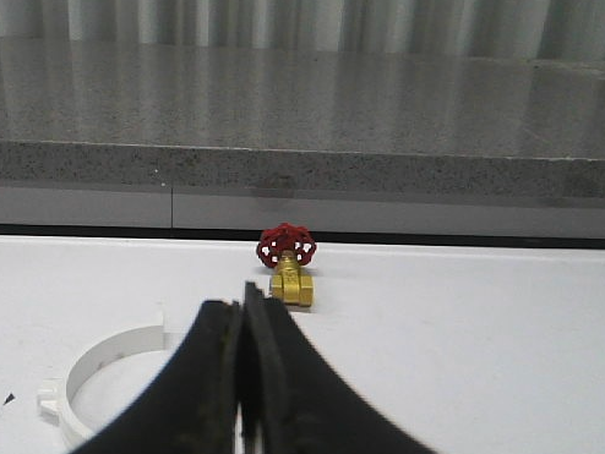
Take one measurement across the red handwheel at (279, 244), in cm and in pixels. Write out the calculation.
True size ~ 5.0 cm
Edge pixels: (257, 246), (314, 242)
Apparent size = sqrt((314 - 257)**2 + (246 - 242)**2) = 57 px
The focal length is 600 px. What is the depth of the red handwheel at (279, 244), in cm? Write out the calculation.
Depth = focal length * true size / apparent size = 600 * 5.0 / 57 = 52.6 cm
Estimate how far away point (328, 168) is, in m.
0.566
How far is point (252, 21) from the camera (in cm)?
102.5
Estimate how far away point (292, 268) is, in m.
0.493
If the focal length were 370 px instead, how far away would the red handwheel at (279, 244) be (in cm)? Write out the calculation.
Depth = focal length * true size / apparent size = 370 * 5.0 / 57 = 32.5 cm
